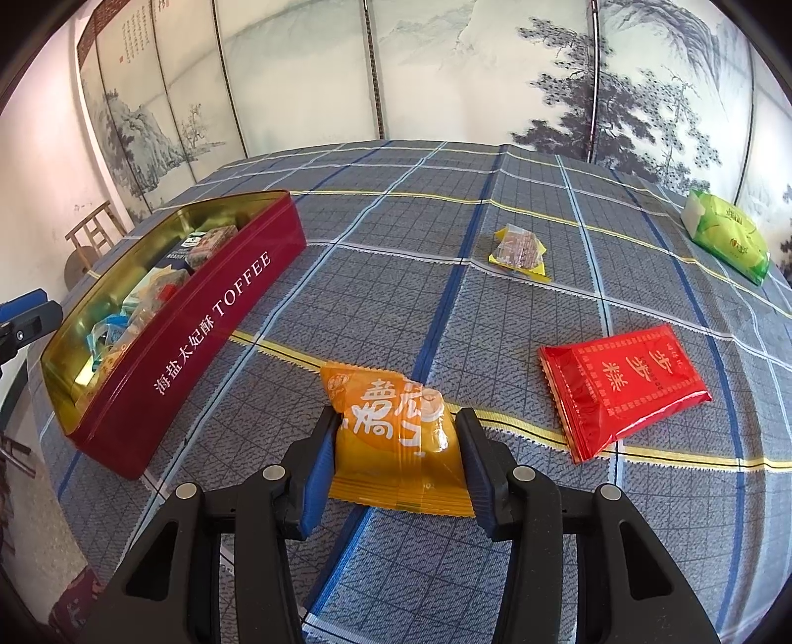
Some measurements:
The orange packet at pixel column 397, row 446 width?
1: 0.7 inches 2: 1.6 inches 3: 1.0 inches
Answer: 2
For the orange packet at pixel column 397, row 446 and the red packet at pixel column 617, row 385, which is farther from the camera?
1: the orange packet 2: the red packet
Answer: 2
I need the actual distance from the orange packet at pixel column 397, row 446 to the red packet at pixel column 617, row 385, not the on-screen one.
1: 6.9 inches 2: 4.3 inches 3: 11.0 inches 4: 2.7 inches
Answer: 2
